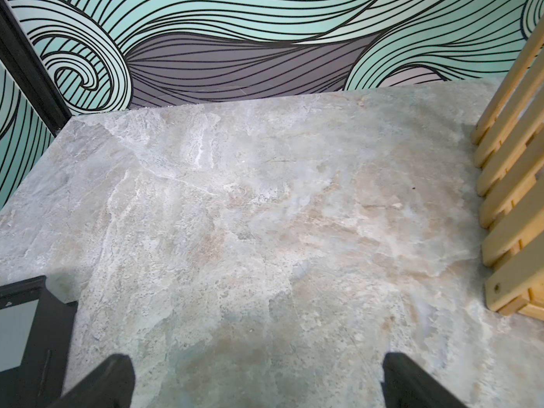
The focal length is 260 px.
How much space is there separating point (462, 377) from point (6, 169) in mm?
495

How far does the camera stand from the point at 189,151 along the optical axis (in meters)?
0.302

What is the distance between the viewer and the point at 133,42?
0.348 m

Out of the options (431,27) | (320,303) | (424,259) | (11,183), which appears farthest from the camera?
(431,27)

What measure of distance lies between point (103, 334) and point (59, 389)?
0.035m

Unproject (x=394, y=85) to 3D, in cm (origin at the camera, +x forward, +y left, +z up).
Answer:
(38.0, -16.9, 15.2)

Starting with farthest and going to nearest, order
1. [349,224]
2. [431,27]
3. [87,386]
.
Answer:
[431,27] > [349,224] > [87,386]

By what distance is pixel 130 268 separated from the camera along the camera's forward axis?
0.201m

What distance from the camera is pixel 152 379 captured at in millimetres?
150

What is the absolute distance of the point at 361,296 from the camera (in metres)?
0.184

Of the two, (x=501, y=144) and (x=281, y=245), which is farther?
(x=501, y=144)

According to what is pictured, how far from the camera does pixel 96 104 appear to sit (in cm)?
39.3

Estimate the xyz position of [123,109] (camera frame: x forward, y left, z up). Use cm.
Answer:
(40.1, 23.3, 13.8)

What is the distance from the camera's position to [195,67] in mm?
373

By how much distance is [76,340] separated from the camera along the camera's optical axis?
0.165 meters

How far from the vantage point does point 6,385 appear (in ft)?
0.384

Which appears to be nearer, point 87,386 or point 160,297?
point 87,386

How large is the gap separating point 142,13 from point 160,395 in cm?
39.1

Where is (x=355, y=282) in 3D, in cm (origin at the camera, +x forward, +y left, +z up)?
(19.1, -6.0, -5.4)

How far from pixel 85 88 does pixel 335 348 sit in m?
0.452

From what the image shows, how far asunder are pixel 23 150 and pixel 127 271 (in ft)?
0.951

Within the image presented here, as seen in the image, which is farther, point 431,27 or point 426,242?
point 431,27

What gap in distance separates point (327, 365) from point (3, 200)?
0.412m
